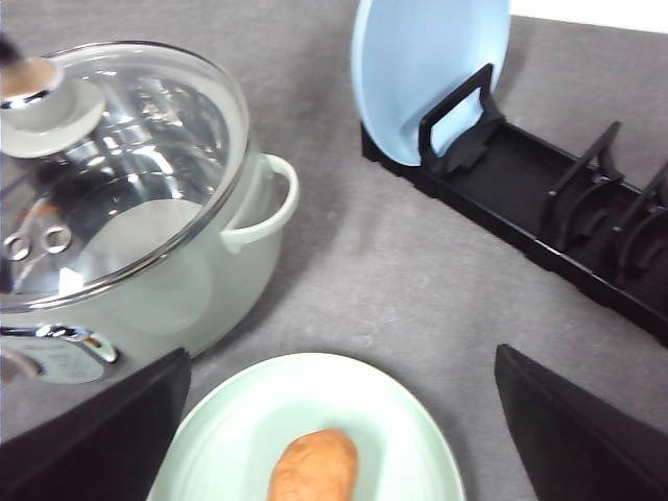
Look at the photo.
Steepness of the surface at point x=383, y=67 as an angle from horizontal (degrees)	81°
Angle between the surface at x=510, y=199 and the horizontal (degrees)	2°
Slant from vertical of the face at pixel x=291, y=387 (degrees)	56°
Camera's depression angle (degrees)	56°
